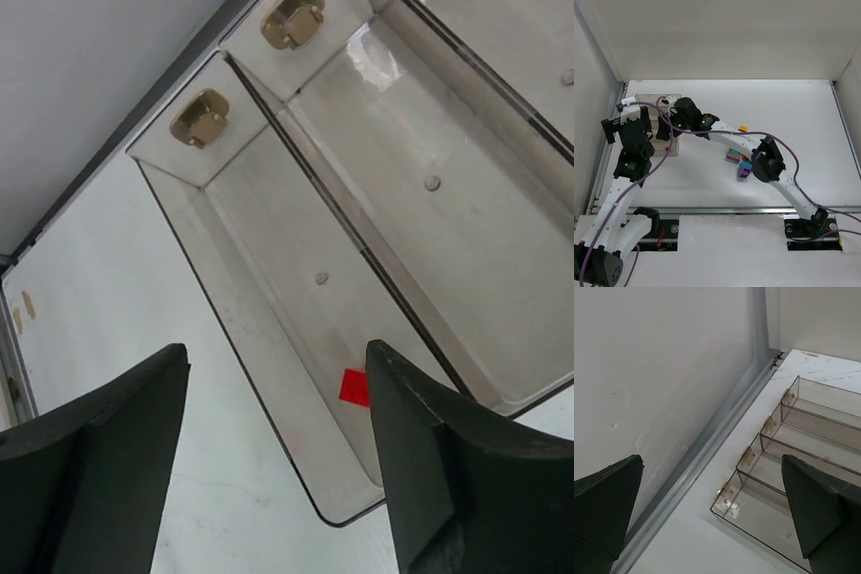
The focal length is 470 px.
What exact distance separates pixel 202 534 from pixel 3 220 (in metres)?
0.382

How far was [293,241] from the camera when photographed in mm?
284

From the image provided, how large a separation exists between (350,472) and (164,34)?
1.279 feet

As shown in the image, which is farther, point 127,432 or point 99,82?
point 99,82

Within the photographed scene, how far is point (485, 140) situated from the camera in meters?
0.236

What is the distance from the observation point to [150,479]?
110 millimetres

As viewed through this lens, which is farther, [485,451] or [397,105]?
[397,105]

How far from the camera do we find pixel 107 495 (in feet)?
0.280

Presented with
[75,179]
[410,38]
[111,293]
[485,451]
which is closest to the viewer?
[485,451]

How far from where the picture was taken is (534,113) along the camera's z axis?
6.82 inches

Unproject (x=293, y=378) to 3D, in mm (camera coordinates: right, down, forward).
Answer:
(4, 52, 270)

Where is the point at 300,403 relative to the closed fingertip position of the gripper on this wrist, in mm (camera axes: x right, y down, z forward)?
(11, 45, 117)

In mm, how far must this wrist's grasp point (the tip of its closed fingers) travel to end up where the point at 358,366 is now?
114

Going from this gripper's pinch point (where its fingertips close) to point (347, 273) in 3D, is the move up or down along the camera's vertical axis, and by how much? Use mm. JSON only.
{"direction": "up", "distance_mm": 28}

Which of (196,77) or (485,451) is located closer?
(485,451)

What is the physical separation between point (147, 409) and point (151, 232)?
0.836 ft

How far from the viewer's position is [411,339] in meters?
0.240

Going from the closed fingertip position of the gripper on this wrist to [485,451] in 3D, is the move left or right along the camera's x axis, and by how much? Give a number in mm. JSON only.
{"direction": "right", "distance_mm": 30}

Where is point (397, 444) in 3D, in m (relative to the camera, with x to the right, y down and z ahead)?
(0.025, 0.035, 0.105)

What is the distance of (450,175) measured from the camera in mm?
242

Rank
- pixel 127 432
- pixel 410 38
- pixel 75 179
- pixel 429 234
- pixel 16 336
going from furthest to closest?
pixel 75 179, pixel 16 336, pixel 410 38, pixel 429 234, pixel 127 432

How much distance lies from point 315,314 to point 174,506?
0.510 ft

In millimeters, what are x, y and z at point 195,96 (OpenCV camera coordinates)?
(-53, -110, 273)

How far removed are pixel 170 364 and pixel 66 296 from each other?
0.966 ft

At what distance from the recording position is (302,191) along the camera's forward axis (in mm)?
286

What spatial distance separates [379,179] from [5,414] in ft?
1.174

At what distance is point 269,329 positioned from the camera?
0.929 ft
